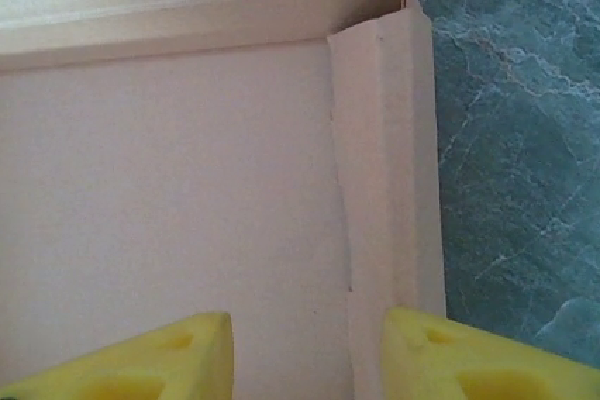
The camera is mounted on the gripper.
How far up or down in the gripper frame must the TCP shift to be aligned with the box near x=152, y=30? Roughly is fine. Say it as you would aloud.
up by thirty-nine millimetres

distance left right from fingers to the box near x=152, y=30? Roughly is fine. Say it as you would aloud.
left by thirty-three millimetres

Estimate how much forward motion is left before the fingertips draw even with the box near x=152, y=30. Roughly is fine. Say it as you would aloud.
forty-eight millimetres

